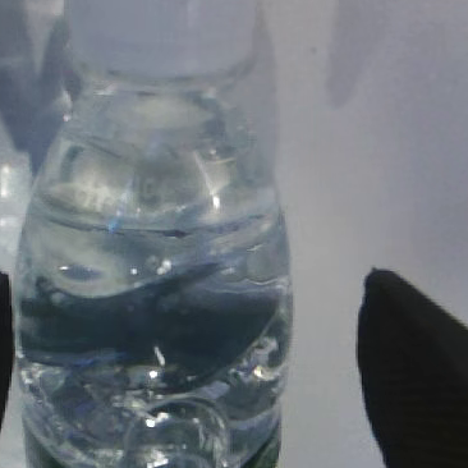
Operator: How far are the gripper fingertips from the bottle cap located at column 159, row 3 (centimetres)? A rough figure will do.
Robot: 6 centimetres, roughly.
